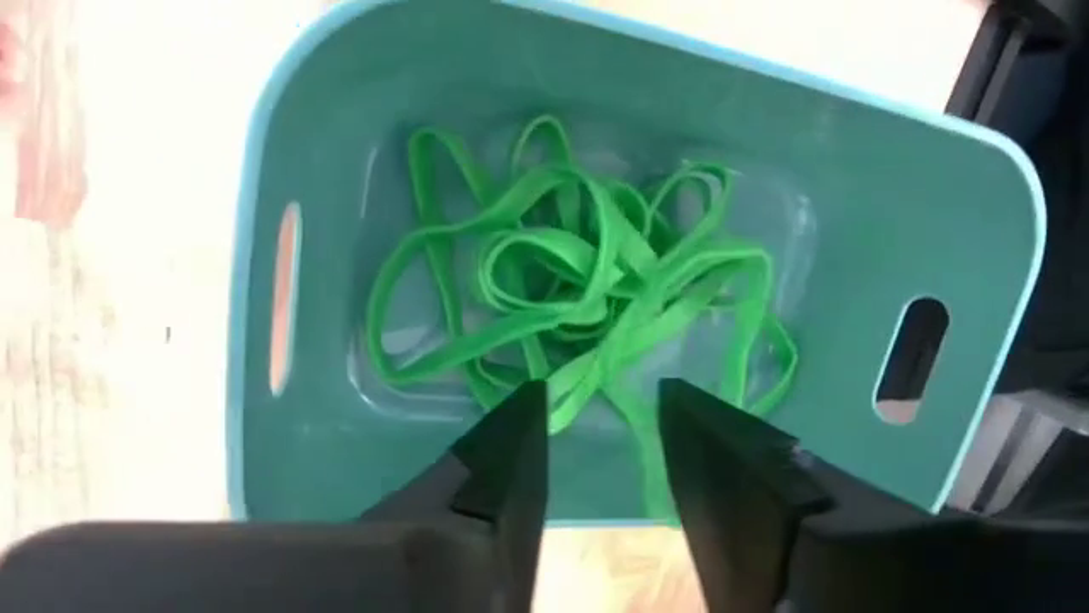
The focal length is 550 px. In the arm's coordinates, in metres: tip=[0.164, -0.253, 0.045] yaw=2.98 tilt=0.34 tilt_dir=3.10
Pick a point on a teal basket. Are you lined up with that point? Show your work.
Teal basket: at (890, 201)
Going straight down, the gripper lands at: (540, 344)
Gap right in the picture ~ 0.085 m
Gap up in the picture ~ 0.036 m
Picture right, in the arm's axes = (cos(yaw), sin(yaw)) = (cos(2.98), sin(2.98)) = (-0.987, 0.161)
Picture up, in the arm's axes = (-sin(yaw), cos(yaw)) = (-0.161, -0.987)
Move = gap right * picture right + gap up * picture up = 0.085 * (-0.987, 0.161) + 0.036 * (-0.161, -0.987) = (-0.090, -0.022) m
New position = tip + move = (0.164, -0.253) + (-0.090, -0.022) = (0.074, -0.275) m
Distance to move = sqrt((-0.090)**2 + (-0.022)**2) = 0.093 m
Lined up (within 0.02 m)? 0.093 >= 0.02, so no
